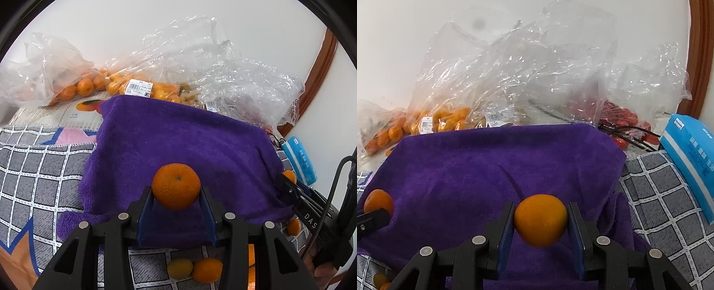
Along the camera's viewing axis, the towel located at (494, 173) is 0.221 metres out.
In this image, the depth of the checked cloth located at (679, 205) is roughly 0.147 metres.
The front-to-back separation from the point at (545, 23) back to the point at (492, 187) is 0.060 metres.
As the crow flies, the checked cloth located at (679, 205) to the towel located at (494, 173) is 0.234 metres.
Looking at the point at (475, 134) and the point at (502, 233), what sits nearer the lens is the point at (502, 233).
